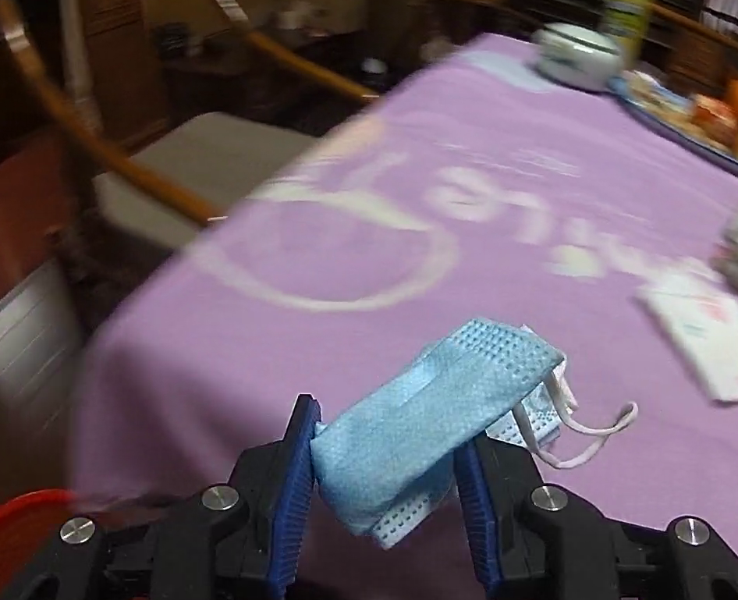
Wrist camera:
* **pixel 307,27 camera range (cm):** 209.7
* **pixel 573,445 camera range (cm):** 18.9
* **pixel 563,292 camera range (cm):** 27.3
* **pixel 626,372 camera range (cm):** 23.0
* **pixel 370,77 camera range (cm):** 220.3
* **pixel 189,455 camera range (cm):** 19.3
